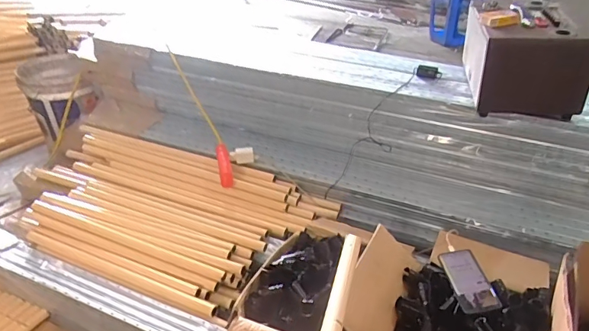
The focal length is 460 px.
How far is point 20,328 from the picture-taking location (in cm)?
117.6

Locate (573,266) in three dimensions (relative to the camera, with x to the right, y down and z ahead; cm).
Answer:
(51.8, 18.7, 80.1)

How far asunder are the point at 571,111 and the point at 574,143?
0.094 meters

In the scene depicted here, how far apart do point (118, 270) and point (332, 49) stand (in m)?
0.967

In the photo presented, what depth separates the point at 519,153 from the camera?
1.261 m

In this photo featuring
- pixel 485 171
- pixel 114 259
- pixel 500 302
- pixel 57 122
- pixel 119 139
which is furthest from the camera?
pixel 57 122

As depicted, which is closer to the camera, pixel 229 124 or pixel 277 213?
pixel 277 213

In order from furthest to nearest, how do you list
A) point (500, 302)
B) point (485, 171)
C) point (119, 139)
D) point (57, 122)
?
point (57, 122) > point (119, 139) > point (485, 171) > point (500, 302)

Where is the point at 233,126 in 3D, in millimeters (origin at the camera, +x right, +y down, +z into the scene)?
(-205, -129, 1581)

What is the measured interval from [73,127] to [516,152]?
4.830 ft

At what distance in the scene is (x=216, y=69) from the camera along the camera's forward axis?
4.953 ft

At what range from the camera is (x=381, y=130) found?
1370 mm

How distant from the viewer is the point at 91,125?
164.0 centimetres

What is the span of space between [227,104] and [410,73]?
60.1cm

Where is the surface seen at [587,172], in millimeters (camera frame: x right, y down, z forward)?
(807, 19, 1193)

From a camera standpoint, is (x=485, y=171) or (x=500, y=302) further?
(x=485, y=171)

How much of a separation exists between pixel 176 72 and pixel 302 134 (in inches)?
18.83

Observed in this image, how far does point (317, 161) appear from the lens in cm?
145.4

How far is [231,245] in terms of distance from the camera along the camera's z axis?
1.190 metres

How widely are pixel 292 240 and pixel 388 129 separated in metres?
0.490

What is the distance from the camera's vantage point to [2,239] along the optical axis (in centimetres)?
128.8

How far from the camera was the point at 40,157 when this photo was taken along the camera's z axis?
6.059 ft
